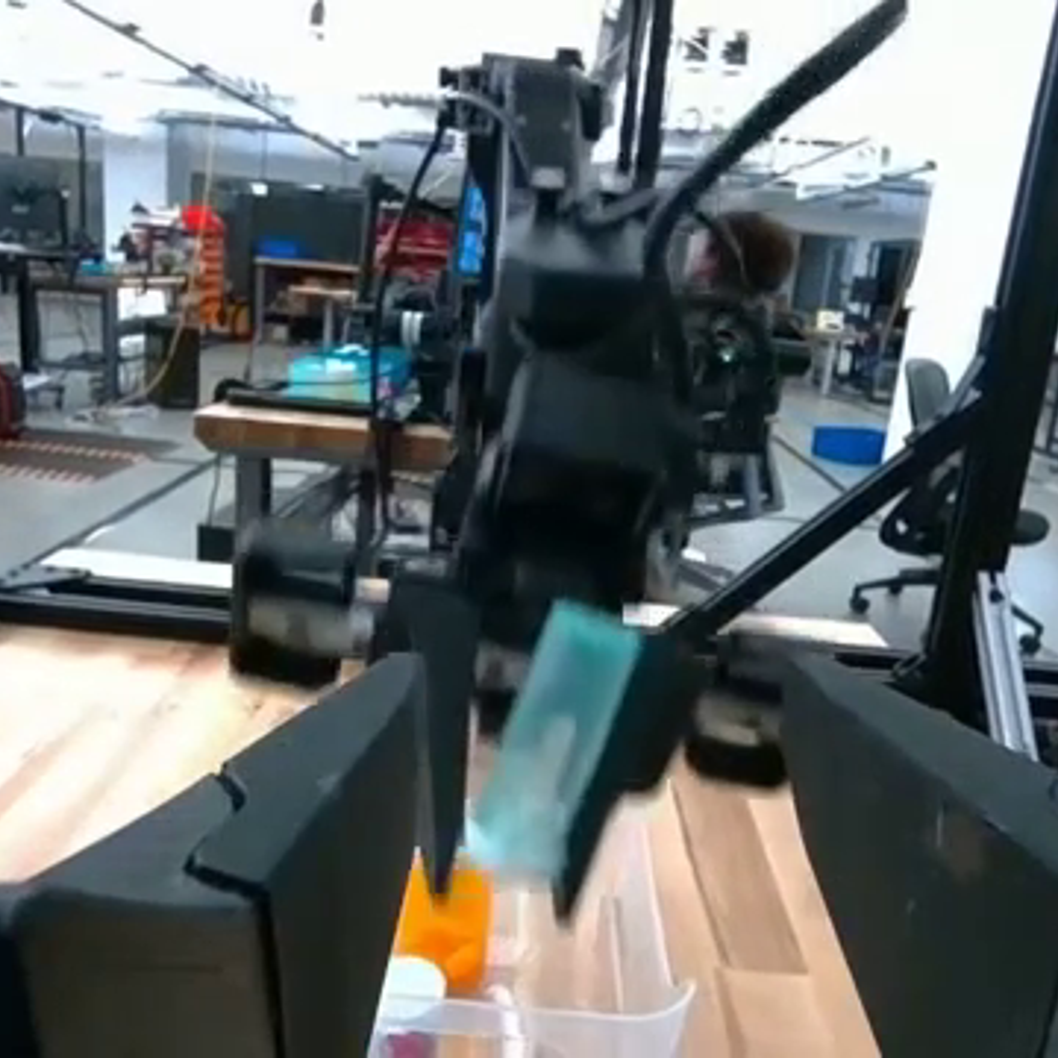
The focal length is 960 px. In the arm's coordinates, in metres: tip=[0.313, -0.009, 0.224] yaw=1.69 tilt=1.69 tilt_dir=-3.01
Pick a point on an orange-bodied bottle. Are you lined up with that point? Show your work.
Orange-bodied bottle: pixel (442, 924)
Going straight down, the gripper lands: below the image
Gap right in the image ≈ -0.033 m
Gap up in the image ≈ 0.260 m
Image right, in the arm's axes = (cos(yaw), sin(yaw)) = (cos(1.69), sin(1.69)) = (-0.119, 0.993)
Image up, in the arm's axes = (-sin(yaw), cos(yaw)) = (-0.993, -0.119)
Move = gap right * image right + gap up * image up = -0.033 * (-0.119, 0.993) + 0.260 * (-0.993, -0.119) = (-0.254, -0.064) m
New position = tip + move = (0.313, -0.009) + (-0.254, -0.064) = (0.059, -0.073) m
Distance to move = sqrt((-0.254)^2 + (-0.064)^2) = 0.262 m
Lined up (within 0.02 m)? 0.262 >= 0.02, so no
